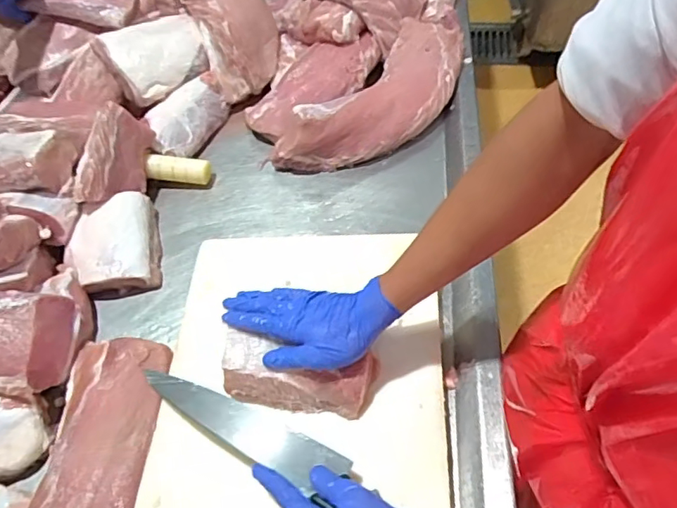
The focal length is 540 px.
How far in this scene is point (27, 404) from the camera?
0.585m

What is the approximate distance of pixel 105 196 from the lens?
2.439ft

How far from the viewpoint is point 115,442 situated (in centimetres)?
55.5

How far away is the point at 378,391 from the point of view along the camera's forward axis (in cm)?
56.9

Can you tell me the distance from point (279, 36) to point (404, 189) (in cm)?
36.8

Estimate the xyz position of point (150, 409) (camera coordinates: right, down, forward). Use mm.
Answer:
(-199, 165, 578)

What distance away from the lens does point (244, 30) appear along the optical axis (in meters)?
0.886

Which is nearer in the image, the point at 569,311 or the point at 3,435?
the point at 569,311

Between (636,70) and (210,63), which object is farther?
(210,63)

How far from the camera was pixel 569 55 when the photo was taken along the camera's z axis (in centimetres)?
37.3

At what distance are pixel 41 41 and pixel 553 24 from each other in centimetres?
146.4

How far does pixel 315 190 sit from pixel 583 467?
1.647 ft

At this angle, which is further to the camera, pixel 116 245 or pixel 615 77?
pixel 116 245

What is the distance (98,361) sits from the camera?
60.9cm

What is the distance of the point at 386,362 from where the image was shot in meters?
0.587

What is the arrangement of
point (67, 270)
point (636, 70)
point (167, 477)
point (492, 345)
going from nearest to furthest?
point (636, 70), point (167, 477), point (492, 345), point (67, 270)

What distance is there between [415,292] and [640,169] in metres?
0.253

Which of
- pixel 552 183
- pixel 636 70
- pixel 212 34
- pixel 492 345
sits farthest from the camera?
pixel 212 34

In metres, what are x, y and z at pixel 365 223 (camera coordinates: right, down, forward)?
(0.038, -0.042, 0.750)

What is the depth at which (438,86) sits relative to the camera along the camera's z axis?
33.20 inches

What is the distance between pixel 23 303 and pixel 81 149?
24.9cm

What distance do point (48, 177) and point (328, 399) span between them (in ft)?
1.599

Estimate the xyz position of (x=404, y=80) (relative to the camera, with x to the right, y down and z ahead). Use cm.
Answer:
(10.1, -26.7, 83.6)
